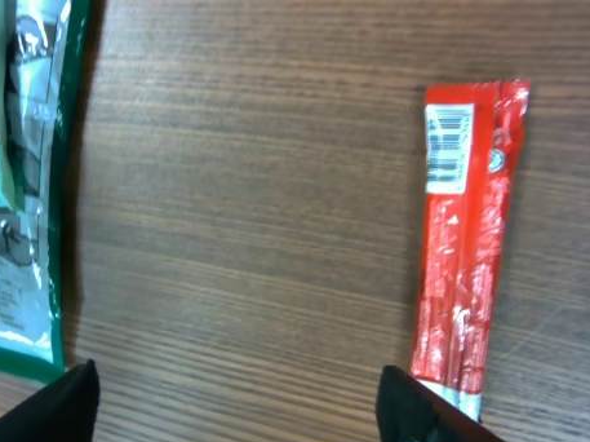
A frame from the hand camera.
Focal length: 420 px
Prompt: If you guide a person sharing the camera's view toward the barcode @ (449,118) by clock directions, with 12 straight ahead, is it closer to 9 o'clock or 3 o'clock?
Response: 3 o'clock

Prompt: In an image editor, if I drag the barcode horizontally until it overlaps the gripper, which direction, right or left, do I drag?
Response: left

